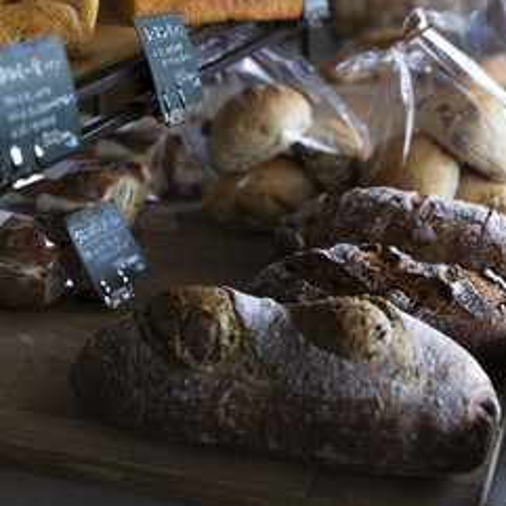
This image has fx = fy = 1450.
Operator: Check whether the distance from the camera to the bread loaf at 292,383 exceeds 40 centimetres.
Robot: yes
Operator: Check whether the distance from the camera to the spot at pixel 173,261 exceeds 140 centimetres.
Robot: no
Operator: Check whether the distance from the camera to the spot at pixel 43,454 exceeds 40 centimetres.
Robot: yes
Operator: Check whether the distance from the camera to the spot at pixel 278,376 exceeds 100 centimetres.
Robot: no
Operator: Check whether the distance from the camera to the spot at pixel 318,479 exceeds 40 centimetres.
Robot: yes
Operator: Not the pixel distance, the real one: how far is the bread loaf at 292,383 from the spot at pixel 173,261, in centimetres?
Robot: approximately 24.4 centimetres
